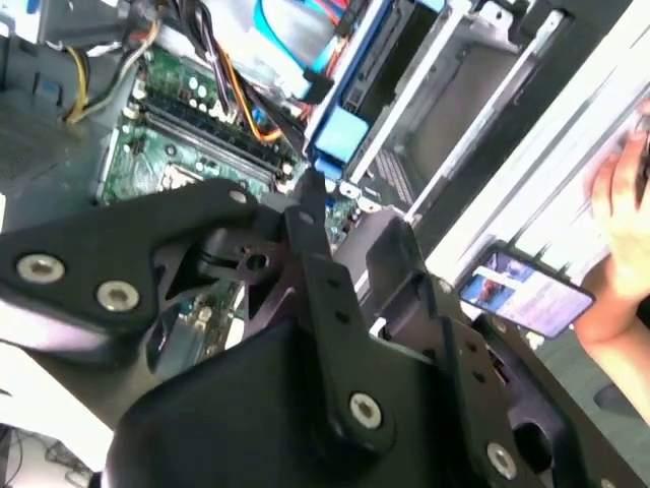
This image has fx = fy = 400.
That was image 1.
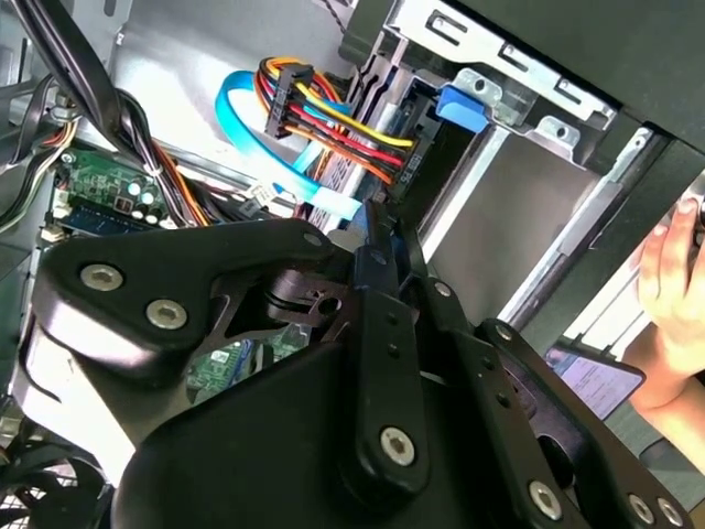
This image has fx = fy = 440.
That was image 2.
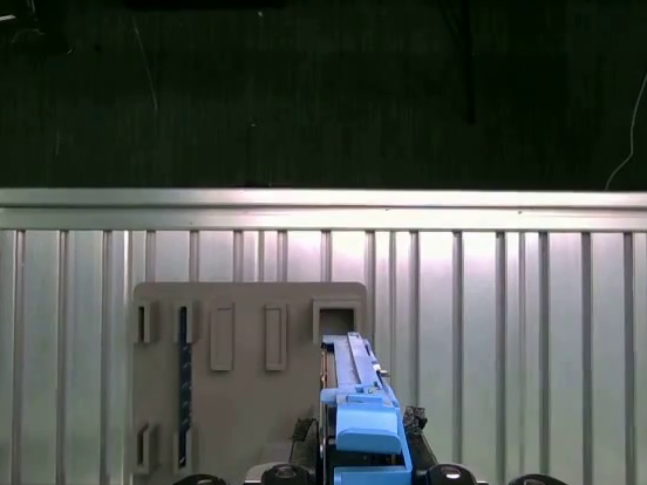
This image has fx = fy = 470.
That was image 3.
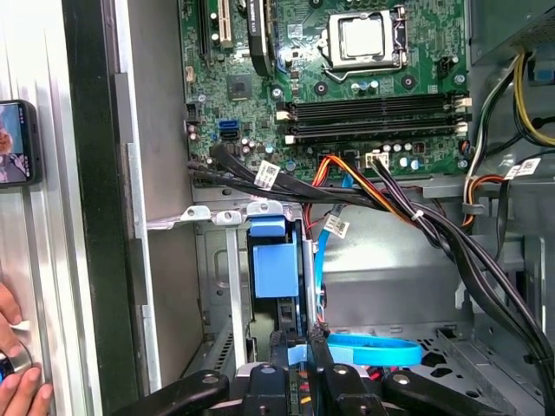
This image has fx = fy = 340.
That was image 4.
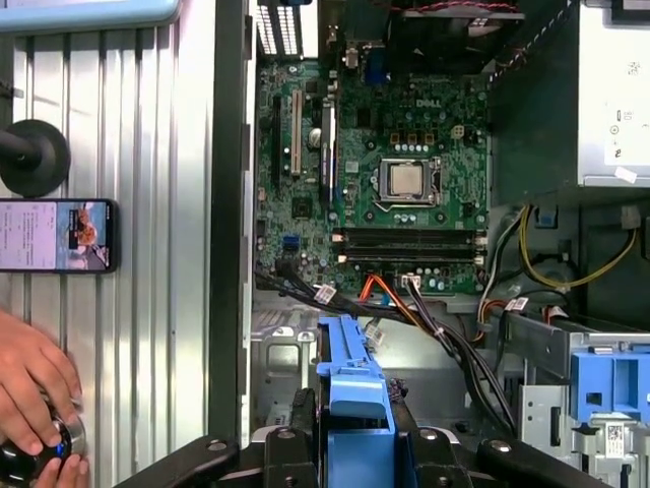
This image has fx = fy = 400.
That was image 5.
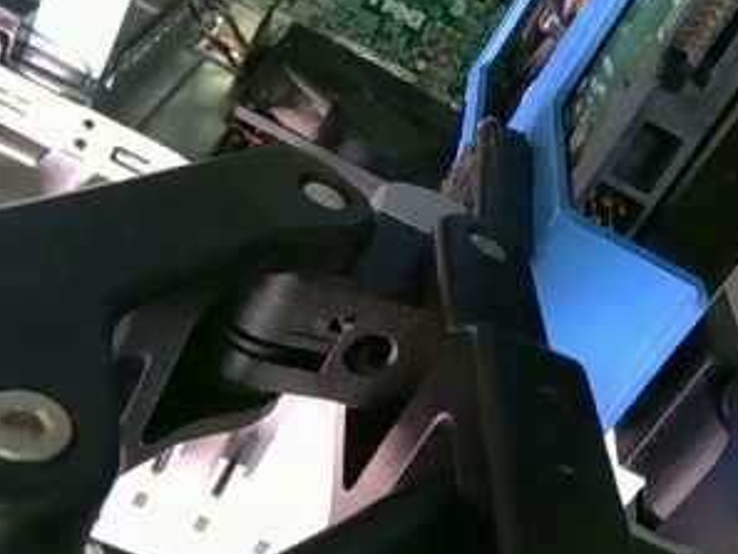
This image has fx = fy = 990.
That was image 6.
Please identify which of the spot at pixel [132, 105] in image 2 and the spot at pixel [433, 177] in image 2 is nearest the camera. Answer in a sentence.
Of the spot at pixel [132, 105] in image 2 and the spot at pixel [433, 177] in image 2, the one in front from the camera's view is the spot at pixel [433, 177] in image 2.
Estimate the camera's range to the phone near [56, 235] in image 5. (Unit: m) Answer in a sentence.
Along the camera's viewing axis, the phone near [56, 235] in image 5 is 0.424 m out.
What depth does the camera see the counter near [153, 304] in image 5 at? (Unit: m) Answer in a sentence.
The z-distance from the camera to the counter near [153, 304] in image 5 is 0.439 m.
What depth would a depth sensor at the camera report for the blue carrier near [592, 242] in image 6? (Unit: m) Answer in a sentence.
The distance between the camera and the blue carrier near [592, 242] in image 6 comes out to 0.125 m.
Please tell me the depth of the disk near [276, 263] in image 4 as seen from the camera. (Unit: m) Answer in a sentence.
Measured from the camera, the disk near [276, 263] in image 4 is 0.167 m away.
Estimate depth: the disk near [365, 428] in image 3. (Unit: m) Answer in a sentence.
The z-distance from the camera to the disk near [365, 428] in image 3 is 0.122 m.
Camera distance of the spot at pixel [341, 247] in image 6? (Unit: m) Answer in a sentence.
The spot at pixel [341, 247] in image 6 lies at roughly 0.107 m from the camera.
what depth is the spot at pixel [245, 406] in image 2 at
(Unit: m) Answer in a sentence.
The camera sees the spot at pixel [245, 406] in image 2 at a depth of 0.068 m.
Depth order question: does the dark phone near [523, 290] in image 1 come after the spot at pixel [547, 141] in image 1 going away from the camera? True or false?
true
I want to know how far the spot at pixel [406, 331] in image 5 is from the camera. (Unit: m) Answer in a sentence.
The spot at pixel [406, 331] in image 5 lies at roughly 0.442 m from the camera.
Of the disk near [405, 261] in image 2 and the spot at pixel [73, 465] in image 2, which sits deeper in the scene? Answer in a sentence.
For the disk near [405, 261] in image 2 versus the spot at pixel [73, 465] in image 2, the deeper object is the spot at pixel [73, 465] in image 2.
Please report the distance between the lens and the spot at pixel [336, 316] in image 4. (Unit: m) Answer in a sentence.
The depth of the spot at pixel [336, 316] in image 4 is 0.326 m.
